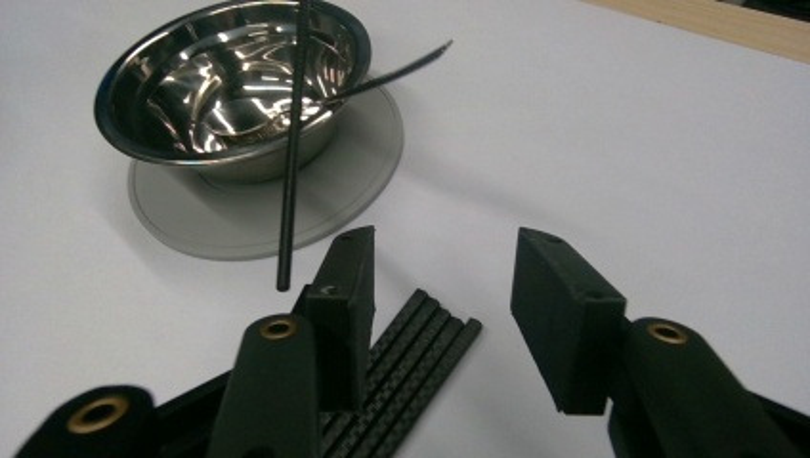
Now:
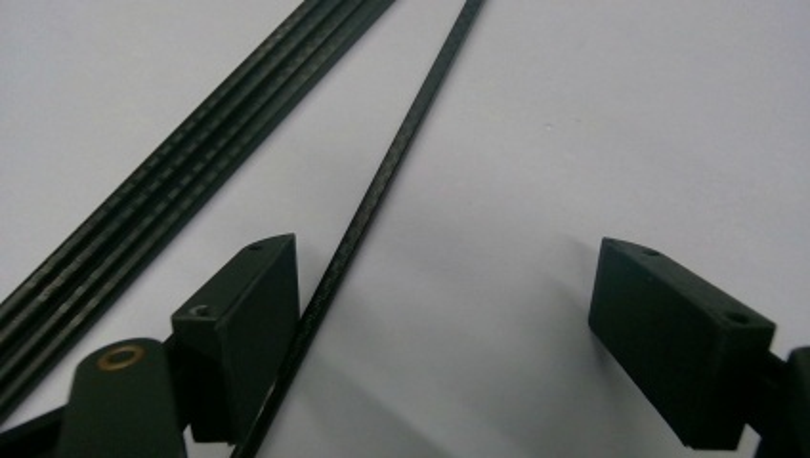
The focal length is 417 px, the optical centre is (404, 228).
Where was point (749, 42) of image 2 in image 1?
out of view
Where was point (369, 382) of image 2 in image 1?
out of view
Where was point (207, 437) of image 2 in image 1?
on the gripper
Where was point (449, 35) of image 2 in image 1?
out of view
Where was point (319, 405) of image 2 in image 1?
out of view
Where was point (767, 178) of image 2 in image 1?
out of view
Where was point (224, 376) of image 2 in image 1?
on the gripper
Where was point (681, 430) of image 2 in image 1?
on the gripper
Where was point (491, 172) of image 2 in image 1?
out of view
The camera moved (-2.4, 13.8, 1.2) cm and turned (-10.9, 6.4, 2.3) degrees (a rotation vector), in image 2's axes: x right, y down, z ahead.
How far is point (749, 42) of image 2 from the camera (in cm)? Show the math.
In image 1: out of view, so can't triangulate
Estimated depth ≈ 14.5 cm
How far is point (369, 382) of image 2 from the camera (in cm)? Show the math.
In image 1: out of view, so can't triangulate
Estimated depth ≈ 10.1 cm
